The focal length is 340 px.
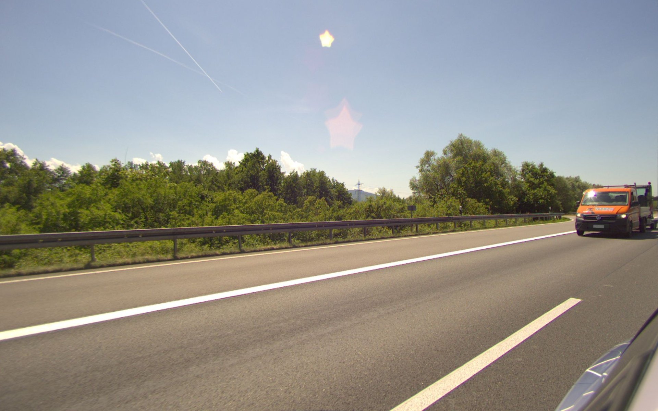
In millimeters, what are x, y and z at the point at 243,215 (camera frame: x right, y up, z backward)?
(-3568, -579, -14972)

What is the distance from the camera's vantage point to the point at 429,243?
490 inches

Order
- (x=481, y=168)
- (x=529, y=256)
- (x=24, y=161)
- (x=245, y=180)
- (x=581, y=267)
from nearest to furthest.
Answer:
(x=581, y=267) → (x=529, y=256) → (x=481, y=168) → (x=245, y=180) → (x=24, y=161)

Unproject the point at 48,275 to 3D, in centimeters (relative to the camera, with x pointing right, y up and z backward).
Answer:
(-574, -148, -707)

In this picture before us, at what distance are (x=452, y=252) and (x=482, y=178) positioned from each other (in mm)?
30984

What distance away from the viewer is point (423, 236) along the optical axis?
1512 cm

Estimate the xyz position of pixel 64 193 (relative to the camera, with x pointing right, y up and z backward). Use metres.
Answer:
(-10.55, 0.31, -13.79)

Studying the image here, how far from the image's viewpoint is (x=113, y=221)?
12914 millimetres

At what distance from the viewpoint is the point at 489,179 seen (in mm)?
38888

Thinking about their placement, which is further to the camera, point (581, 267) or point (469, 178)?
point (469, 178)

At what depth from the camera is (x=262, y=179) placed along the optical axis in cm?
6618

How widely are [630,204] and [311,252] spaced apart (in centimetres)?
1504

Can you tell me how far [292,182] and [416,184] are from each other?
1093 inches

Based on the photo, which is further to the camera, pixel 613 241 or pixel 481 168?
pixel 481 168

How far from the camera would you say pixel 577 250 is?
10.5 metres

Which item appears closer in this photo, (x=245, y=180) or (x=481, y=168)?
(x=481, y=168)

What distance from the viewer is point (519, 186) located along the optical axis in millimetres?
41779

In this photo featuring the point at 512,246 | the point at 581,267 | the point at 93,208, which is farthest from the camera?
the point at 93,208

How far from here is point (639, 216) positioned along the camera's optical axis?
15763mm

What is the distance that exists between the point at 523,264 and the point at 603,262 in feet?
6.77

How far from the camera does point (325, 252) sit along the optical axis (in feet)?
33.8

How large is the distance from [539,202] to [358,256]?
38918 mm

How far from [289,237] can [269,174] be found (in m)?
53.4
